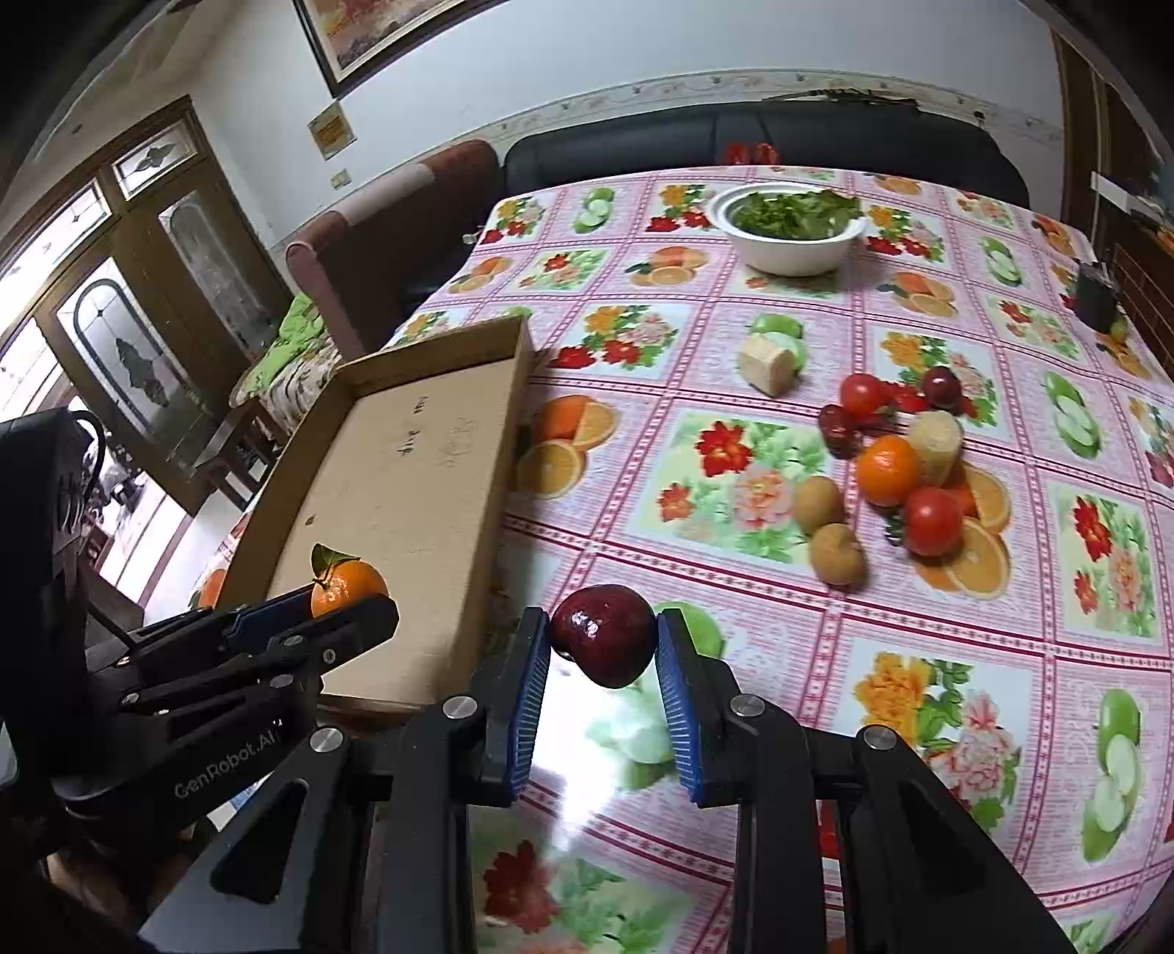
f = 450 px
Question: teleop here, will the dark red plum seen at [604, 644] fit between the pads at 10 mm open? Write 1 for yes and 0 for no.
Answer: 0

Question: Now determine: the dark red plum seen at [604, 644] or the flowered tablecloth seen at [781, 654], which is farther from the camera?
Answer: the flowered tablecloth

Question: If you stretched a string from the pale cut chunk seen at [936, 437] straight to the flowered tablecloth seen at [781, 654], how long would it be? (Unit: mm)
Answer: approx. 134 mm

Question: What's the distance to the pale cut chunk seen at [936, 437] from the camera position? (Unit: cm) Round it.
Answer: approx. 18 cm

